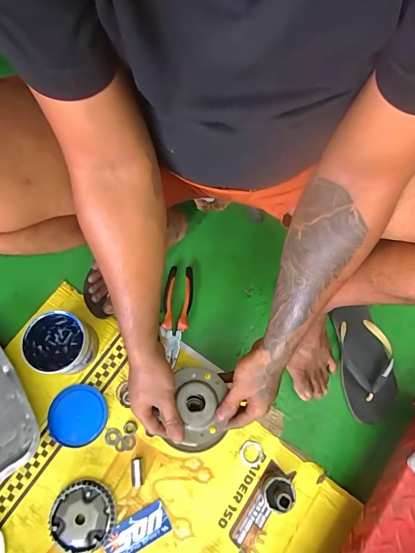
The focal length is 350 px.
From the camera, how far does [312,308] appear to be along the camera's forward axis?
419 millimetres

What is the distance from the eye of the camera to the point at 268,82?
27.0cm

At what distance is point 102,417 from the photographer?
24.52 inches

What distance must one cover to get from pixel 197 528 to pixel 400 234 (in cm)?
56.0

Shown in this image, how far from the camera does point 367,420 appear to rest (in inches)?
25.38

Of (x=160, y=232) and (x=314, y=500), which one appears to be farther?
(x=314, y=500)

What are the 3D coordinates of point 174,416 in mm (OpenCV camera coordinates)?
(-46, 192, 476)

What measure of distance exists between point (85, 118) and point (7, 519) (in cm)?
65.5

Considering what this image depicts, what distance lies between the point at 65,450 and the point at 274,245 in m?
0.55

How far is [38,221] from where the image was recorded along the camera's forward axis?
35.9 centimetres

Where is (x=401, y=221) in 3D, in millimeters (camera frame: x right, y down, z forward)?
(212, -60, 379)

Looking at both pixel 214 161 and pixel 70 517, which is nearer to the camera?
pixel 214 161

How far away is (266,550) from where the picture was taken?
574 millimetres

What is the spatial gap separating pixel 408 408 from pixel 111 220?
64.0cm

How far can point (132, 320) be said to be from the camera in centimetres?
42.5

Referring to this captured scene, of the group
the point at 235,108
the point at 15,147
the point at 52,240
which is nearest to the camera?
the point at 235,108

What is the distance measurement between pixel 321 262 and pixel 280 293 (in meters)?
0.07

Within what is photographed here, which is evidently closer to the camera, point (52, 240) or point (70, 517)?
point (52, 240)

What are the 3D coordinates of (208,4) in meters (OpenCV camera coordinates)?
(0.001, -0.174, 0.221)

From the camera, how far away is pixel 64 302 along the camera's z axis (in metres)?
0.68

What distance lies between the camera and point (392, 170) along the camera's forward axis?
0.31 m

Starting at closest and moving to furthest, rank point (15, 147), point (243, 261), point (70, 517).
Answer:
point (15, 147) < point (70, 517) < point (243, 261)

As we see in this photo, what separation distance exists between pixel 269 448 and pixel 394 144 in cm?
53.7
